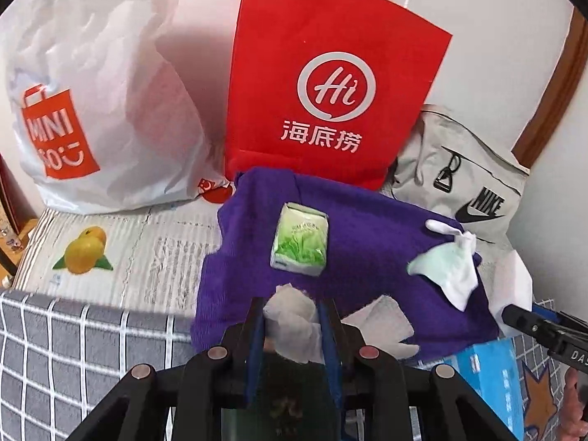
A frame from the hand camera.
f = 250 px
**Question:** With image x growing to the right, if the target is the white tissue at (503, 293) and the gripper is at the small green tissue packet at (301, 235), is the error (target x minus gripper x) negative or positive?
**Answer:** Positive

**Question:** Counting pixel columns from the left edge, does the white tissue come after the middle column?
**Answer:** Yes

